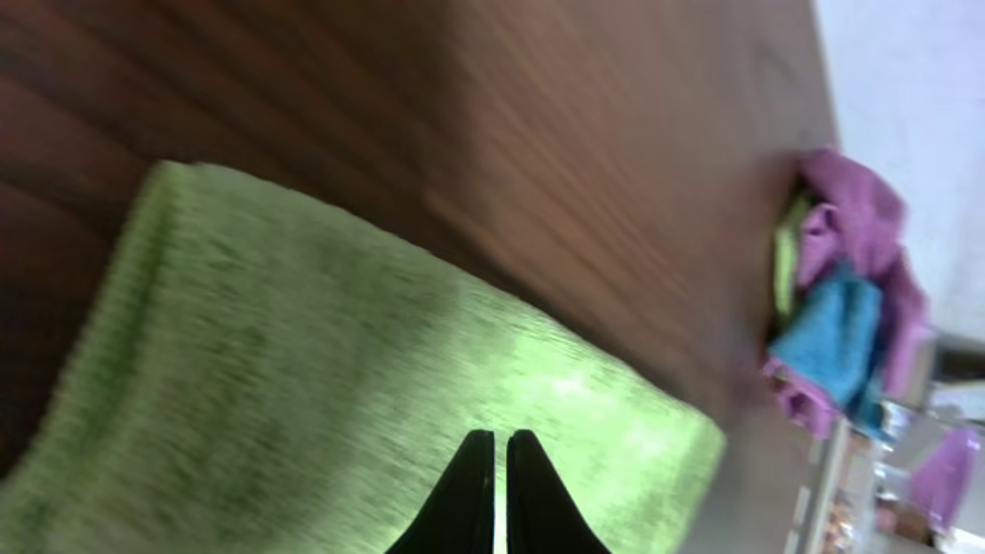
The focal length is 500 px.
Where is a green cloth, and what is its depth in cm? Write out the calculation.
Pixel: (788, 230)
Edge pixels: (777, 315), (797, 192)
Span in the image = √((797 − 777)² + (315 − 192)²) = 125 px
Physical span ≈ 10.9 cm
Distance = focal length × physical span ÷ span in the image = 500 × 10.9 ÷ 125 = 43.6 cm
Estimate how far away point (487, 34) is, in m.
0.15
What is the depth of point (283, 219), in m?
0.11
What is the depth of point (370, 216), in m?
0.13
